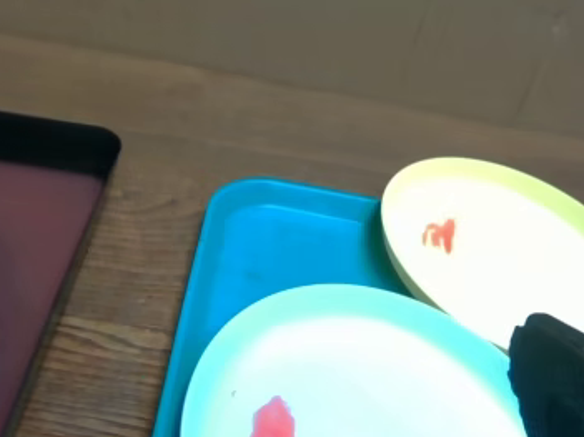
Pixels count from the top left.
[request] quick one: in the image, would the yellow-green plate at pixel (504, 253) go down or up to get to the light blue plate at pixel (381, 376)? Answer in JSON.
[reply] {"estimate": "down"}
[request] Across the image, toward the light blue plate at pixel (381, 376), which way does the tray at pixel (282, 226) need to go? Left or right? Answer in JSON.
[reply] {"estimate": "right"}
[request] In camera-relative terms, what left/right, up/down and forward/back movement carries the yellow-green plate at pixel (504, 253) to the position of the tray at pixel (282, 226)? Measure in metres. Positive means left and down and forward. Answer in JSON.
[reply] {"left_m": 0.164, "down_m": -0.021, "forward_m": -0.008}
